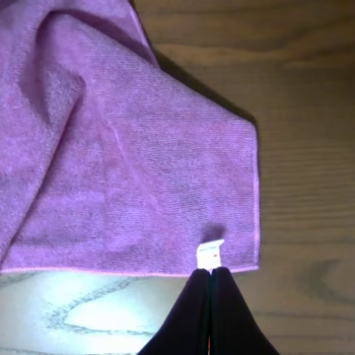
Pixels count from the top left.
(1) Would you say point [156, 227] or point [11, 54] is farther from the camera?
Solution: point [156, 227]
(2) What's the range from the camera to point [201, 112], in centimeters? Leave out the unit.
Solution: 26.1
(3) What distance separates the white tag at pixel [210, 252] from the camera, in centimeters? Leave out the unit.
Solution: 28.1
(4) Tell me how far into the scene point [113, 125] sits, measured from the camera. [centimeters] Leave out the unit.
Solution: 26.1
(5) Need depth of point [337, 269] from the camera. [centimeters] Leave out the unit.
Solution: 28.8
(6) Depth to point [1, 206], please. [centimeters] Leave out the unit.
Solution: 26.9
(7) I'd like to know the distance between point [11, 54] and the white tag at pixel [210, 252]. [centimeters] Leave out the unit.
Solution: 21.7
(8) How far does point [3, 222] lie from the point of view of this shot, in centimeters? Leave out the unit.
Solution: 26.8
